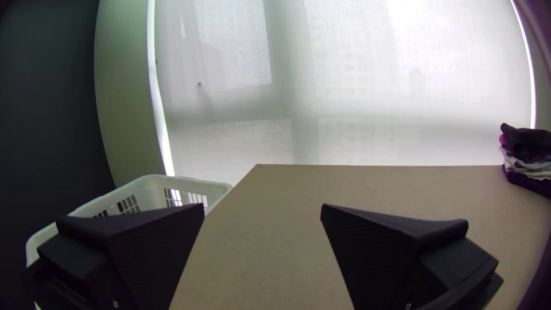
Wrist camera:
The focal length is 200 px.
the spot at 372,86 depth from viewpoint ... 0.496 meters
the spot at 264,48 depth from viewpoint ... 0.540 meters
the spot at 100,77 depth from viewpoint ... 0.751 meters
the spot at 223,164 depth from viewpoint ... 0.710 meters
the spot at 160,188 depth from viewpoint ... 0.625 meters
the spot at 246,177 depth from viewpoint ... 0.528 meters
